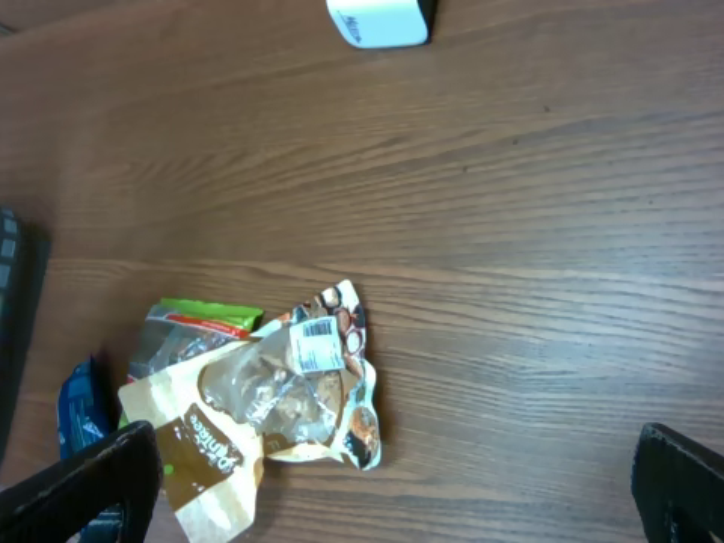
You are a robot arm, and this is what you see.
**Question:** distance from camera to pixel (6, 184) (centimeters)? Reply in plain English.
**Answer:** Pixel (6, 184) is at a depth of 75.2 centimeters.

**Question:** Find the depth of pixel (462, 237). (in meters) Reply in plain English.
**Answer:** Seen from the camera, pixel (462, 237) lies at a depth of 0.395 meters.

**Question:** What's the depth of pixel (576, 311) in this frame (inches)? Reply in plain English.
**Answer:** Pixel (576, 311) is at a depth of 13.5 inches.

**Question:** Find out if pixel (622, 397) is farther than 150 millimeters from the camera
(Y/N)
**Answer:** Y

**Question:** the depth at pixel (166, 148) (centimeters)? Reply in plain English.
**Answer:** Pixel (166, 148) appears at a camera distance of 59.5 centimeters.

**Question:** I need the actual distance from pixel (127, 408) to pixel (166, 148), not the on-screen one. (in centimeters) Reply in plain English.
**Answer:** In the real scene, pixel (127, 408) and pixel (166, 148) are separated by 30.6 centimeters, point to point.

